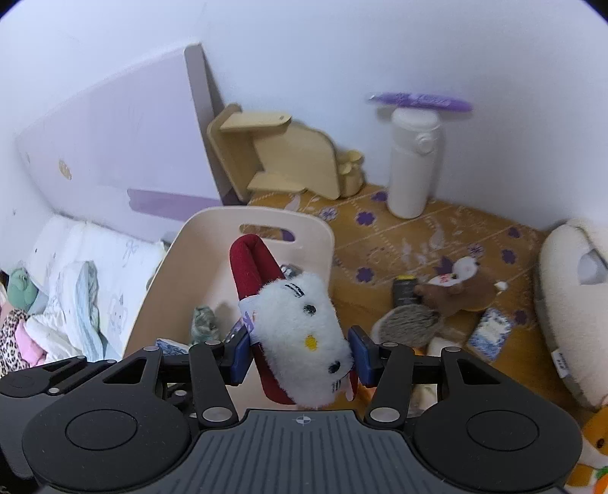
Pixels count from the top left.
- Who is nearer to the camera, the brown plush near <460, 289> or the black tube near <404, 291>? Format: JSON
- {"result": "brown plush"}
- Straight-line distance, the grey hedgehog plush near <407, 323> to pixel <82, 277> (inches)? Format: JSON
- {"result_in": 41.2}
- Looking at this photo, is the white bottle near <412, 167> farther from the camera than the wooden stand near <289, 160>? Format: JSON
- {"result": false}
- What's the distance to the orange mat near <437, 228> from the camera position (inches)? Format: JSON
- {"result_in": 16.2}
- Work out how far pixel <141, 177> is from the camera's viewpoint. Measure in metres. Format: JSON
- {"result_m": 0.555}
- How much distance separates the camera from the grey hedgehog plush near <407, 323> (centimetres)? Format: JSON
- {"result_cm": 30.8}
